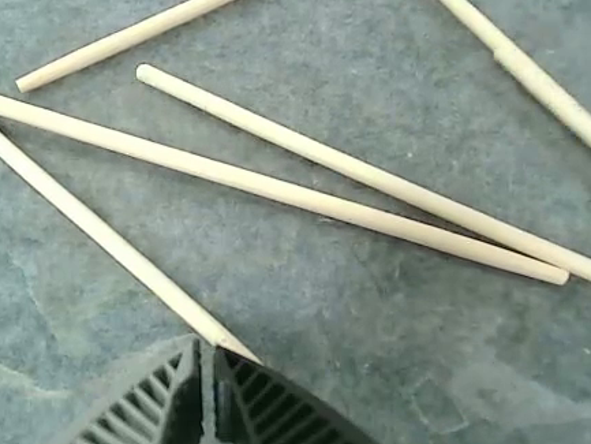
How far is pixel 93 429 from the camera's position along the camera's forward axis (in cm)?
9.5

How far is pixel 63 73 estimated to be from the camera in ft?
0.63

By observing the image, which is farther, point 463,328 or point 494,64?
point 494,64

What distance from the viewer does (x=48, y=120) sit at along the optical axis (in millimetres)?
181

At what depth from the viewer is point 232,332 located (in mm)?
162

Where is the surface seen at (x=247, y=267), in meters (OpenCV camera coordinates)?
(-0.013, 0.013, 0.170)

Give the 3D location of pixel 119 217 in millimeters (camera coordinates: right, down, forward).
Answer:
(-50, -1, 174)

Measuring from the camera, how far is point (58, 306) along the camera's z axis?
0.528 feet

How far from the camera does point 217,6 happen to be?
208mm

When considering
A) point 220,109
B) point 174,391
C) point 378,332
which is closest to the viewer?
point 174,391

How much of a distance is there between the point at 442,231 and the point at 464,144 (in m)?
0.03

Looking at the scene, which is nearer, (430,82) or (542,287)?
(542,287)

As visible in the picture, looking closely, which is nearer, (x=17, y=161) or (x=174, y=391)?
(x=174, y=391)

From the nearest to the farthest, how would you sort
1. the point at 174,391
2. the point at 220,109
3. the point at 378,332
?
the point at 174,391 → the point at 378,332 → the point at 220,109

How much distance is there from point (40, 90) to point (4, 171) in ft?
0.10

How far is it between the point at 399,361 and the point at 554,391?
0.04 meters

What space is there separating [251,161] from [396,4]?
3.00 inches

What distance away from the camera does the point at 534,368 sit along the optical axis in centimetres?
16.5

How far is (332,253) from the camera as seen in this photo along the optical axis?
0.570ft

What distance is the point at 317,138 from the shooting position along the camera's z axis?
0.19 metres

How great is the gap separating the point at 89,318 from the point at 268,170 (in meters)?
0.07

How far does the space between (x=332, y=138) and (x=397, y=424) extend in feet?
0.28

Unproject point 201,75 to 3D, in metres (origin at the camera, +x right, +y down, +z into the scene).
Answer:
(-0.030, -0.046, 0.196)
